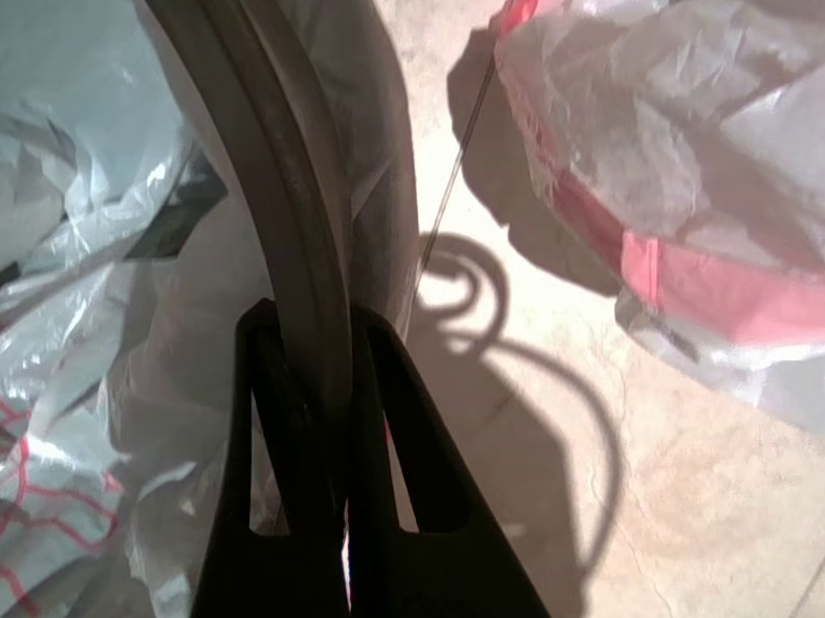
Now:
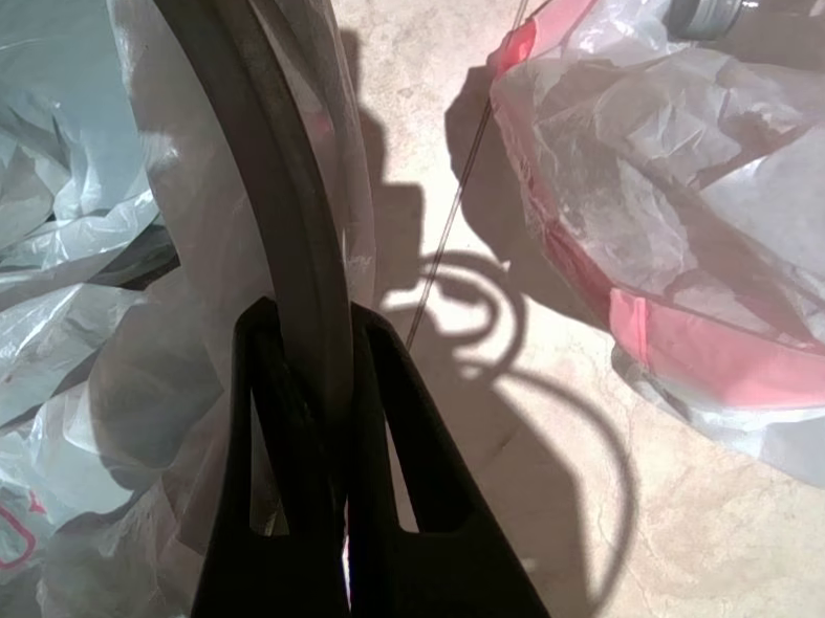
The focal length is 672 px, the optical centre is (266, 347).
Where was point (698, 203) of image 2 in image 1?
[718, 137]
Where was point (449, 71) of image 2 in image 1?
[451, 33]
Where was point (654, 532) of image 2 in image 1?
[646, 493]
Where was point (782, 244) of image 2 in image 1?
[801, 172]
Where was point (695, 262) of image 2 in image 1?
[708, 202]
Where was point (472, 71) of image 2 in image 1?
[474, 34]
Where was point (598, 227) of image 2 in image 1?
[610, 173]
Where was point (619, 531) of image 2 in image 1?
[609, 494]
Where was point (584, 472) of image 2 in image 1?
[574, 440]
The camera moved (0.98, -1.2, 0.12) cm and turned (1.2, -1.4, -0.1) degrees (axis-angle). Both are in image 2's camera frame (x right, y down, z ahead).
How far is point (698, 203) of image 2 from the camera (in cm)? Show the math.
In image 1: (718, 137)
Lens distortion: small
Corrected for the turn = (718, 137) rotated by (-1.2, 1.4, 0.1) degrees = (740, 150)
Parallax in y = 150 - 203 = -53 px
Pixels from centre = 150 - 347 = -197 px
Depth = (focal length * move down - pixels from centre * move ahead) / parallax = (672 * (-1.2) - (-197) * 0.12) / (-53) = (-806.4 - (-23.64)) / (-53) = -782.76 / (-53) = 14.8 cm
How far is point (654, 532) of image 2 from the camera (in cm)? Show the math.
In image 1: (646, 493)
Lens distortion: small
Corrected for the turn = (646, 493) rotated by (-1.2, 1.4, 0.1) degrees = (670, 511)
Parallax in y = 511 - 532 = -21 px
Pixels from centre = 511 - 347 = 164 px
Depth = (focal length * move down - pixels from centre * move ahead) / parallax = (672 * (-1.2) - 164 * 0.12) / (-21) = (-806.4 - 19.68) / (-21) = -826.08 / (-21) = 39.3 cm
